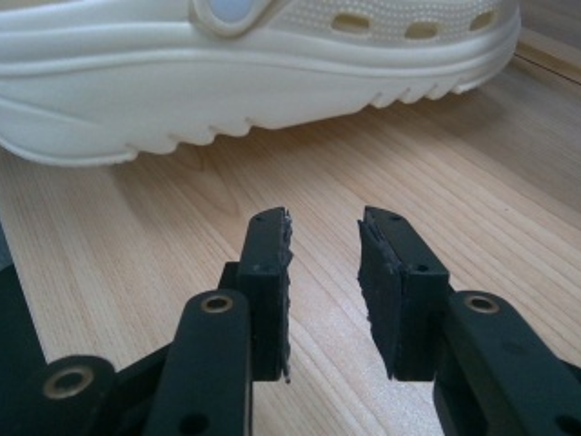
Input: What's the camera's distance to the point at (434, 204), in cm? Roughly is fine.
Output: Depth: 20 cm.
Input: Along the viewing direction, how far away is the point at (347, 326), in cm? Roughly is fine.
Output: I'd estimate 16 cm.
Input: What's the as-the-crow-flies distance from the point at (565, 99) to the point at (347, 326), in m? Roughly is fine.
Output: I'd say 0.20 m.
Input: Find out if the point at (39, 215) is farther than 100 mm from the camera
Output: yes
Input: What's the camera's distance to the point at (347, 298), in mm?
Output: Its depth is about 167 mm.
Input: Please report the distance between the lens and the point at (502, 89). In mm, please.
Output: 250 mm.
